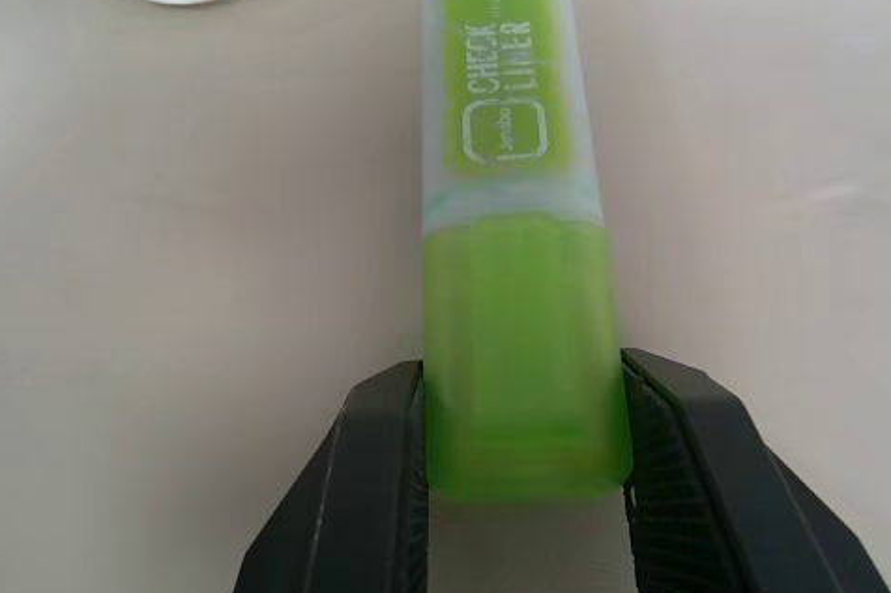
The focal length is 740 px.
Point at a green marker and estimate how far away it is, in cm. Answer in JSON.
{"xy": [515, 225], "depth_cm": 9.2}
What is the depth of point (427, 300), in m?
0.09
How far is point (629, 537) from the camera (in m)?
0.09
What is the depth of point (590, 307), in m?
0.09
